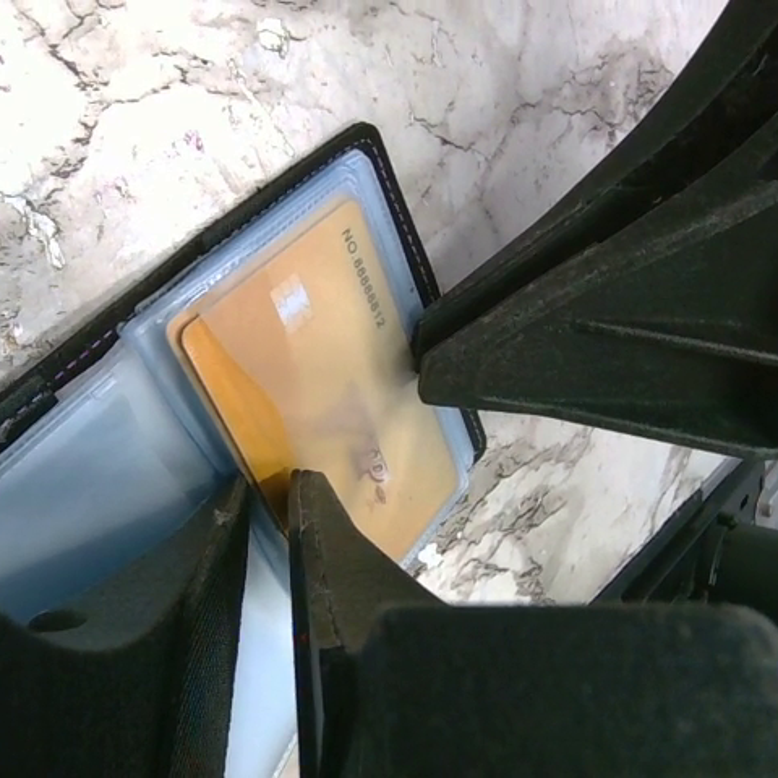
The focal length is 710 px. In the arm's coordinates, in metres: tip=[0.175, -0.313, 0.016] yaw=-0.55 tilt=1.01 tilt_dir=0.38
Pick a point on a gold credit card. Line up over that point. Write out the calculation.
Gold credit card: pixel (294, 336)
Where the gripper would land: (269, 485)
Gap right in the picture ≈ 0.008 m
Gap up in the picture ≈ 0.032 m
Picture right, in the arm's axes = (cos(yaw), sin(yaw)) = (cos(-0.55), sin(-0.55)) = (0.853, -0.523)
Picture up, in the arm's axes = (-sin(yaw), cos(yaw)) = (0.523, 0.853)
Move = gap right × picture right + gap up × picture up = 0.008 × (0.853, -0.523) + 0.032 × (0.523, 0.853) = (0.024, 0.023) m
New position = tip + move = (0.175, -0.313) + (0.024, 0.023) = (0.199, -0.290) m
Distance to move = √(0.024² + 0.023²) = 0.033 m
Lined up before the move (within 0.02 m)? 0.033 ≥ 0.02, so no
